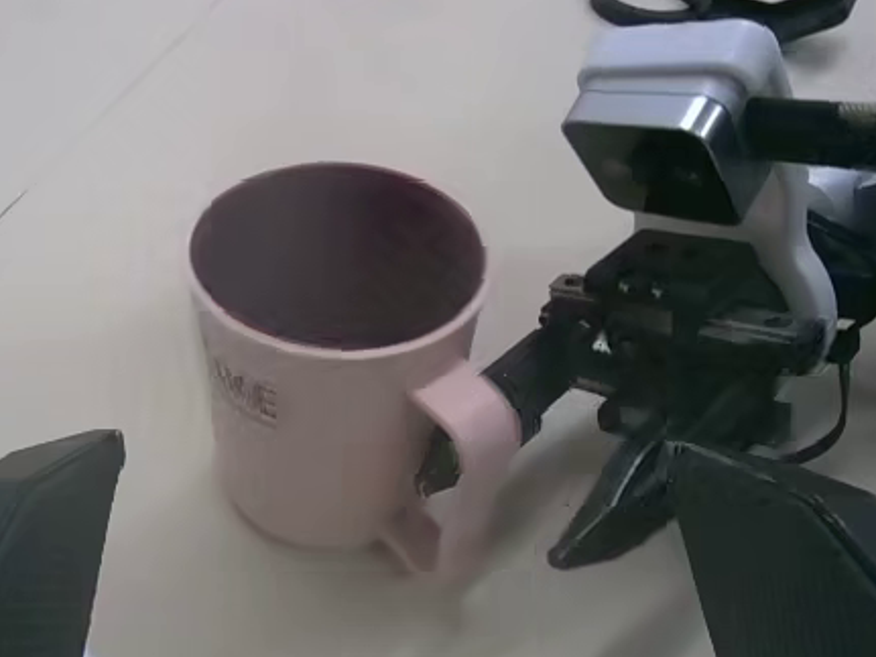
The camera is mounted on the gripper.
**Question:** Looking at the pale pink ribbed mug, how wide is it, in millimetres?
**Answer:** I'd estimate 73 mm.

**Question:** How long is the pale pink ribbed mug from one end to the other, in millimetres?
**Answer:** I'd put the pale pink ribbed mug at 120 mm.

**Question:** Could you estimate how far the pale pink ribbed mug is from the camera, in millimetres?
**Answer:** Close to 245 mm.

